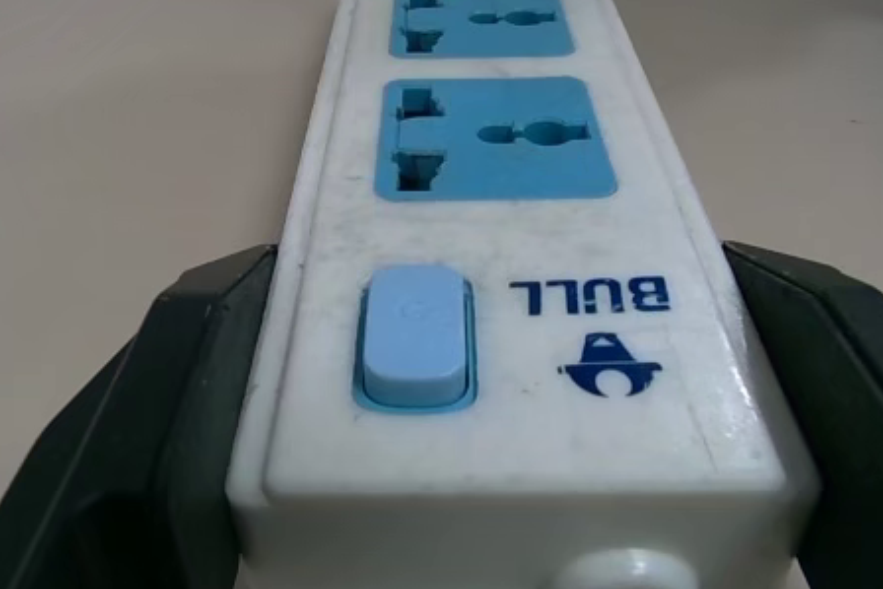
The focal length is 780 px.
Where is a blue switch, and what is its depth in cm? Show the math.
Position in the image: (414, 335)
Endpoints: (357, 338), (474, 338)
Apparent size = 474 - 357 = 117 px
True size: about 1.2 cm
Distance from the camera = focal length * true size / apparent size = 780 * 1.2 / 117 = 8.0 cm
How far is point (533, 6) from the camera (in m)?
0.16
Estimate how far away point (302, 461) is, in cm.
7.2
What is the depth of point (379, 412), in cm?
7.6
